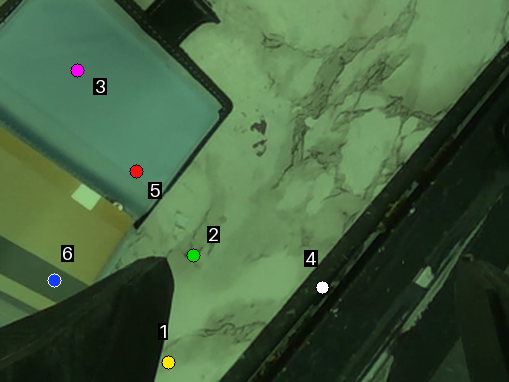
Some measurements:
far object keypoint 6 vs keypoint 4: Keypoint 4.
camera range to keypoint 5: 11 inches.
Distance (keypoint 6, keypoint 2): 3 inches.
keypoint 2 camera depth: 12 inches.
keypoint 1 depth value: 12 inches.
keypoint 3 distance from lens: 10 inches.
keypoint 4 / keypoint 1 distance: 4 inches.
